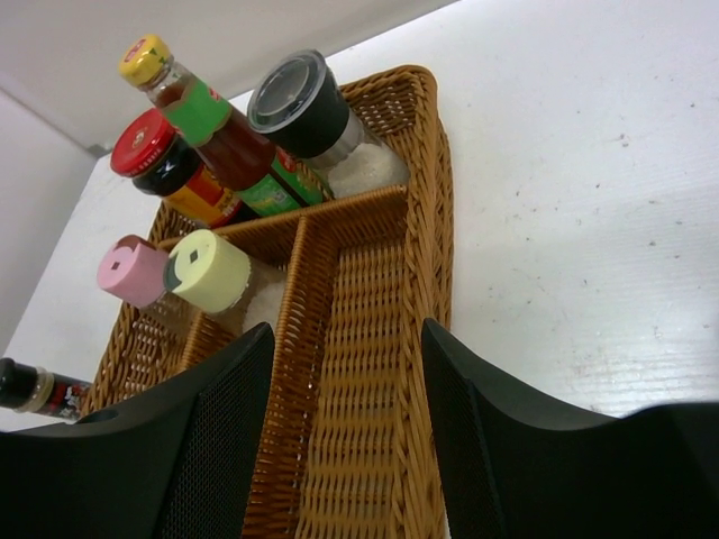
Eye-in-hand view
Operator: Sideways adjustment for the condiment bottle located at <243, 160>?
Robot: 79 mm to the left
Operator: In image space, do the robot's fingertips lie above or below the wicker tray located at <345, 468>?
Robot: above
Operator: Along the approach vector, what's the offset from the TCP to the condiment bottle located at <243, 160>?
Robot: 186 mm
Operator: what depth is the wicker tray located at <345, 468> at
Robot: 284 mm
